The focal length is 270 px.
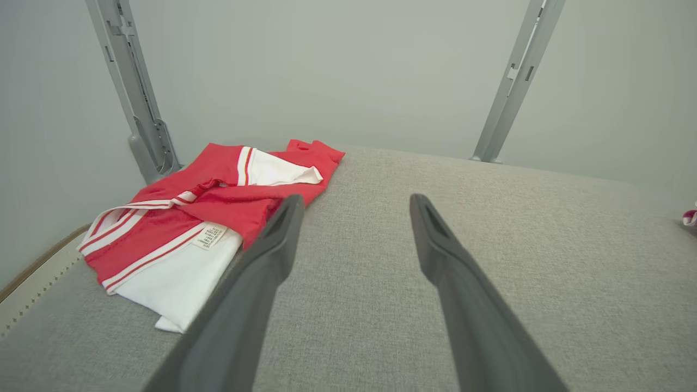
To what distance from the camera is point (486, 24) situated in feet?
1.989

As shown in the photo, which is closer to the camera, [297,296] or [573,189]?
[297,296]

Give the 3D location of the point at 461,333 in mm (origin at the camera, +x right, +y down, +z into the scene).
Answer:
(27, 34, 61)

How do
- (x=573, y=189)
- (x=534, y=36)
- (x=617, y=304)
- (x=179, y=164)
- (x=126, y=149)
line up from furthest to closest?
(x=179, y=164), (x=126, y=149), (x=534, y=36), (x=573, y=189), (x=617, y=304)

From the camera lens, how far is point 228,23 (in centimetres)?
65.2

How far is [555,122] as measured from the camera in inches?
28.27

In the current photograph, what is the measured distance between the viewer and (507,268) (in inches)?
10.80

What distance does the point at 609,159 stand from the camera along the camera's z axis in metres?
0.758

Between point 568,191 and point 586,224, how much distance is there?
9.1 cm

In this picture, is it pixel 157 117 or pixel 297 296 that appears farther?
pixel 157 117

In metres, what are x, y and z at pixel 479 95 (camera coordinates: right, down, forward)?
(0.348, -0.242, 0.697)

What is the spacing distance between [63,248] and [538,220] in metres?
0.834

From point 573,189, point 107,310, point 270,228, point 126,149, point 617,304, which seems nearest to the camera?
point 270,228

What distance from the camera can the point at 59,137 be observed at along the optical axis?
494 mm

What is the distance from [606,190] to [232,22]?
865 millimetres

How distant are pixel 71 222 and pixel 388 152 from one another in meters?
0.671

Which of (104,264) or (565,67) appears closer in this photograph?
(104,264)

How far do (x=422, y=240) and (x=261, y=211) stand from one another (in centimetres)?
22.1

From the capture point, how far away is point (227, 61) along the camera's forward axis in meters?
0.707

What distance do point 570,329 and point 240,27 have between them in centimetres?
82.3

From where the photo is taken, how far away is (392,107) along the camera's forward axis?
736 millimetres

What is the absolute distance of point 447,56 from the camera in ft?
2.144

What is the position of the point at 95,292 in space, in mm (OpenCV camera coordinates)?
(-229, 96, 232)
